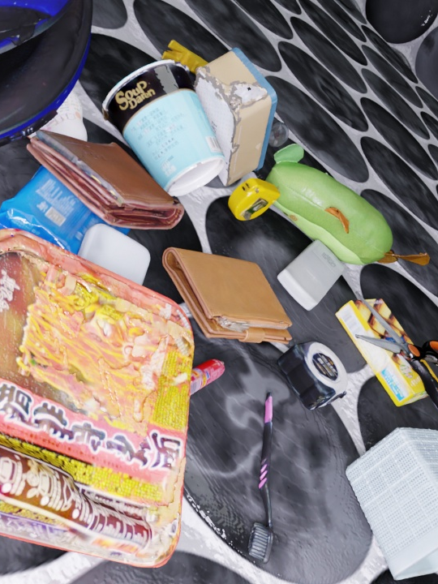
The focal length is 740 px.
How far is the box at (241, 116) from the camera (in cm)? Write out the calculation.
Edge pixels: (225, 53), (257, 169)
Real span across the view ≈ 14.5 cm
Span in the image = sqrt((257 - 225)^2 + (169 - 53)^2) = 120 px
Distance from the camera = focal length * real span / span in the image = 740 * 14.5 / 120 = 89.4 cm
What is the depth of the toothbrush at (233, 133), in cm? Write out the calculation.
Edge pixels: (200, 76), (233, 183)
Real span across the view ≈ 15.9 cm
Span in the image = sqrt((233 - 200)^2 + (183 - 76)^2) = 112 px
Distance from the camera = focal length * real span / span in the image = 740 * 15.9 / 112 = 105.1 cm
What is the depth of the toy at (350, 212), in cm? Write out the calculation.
Edge pixels: (282, 148), (424, 265)
Real span across the view ≈ 25.1 cm
Span in the image = sqrt((424 - 282)^2 + (265 - 148)^2) = 184 px
Distance from the camera = focal length * real span / span in the image = 740 * 25.1 / 184 = 100.9 cm
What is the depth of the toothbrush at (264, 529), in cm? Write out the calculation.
Edge pixels: (272, 399), (255, 560)
Real span across the view ≈ 13.7 cm
Span in the image = sqrt((272 - 255)^2 + (560 - 399)^2) = 162 px
Distance from the camera = focal length * real span / span in the image = 740 * 13.7 / 162 = 62.6 cm
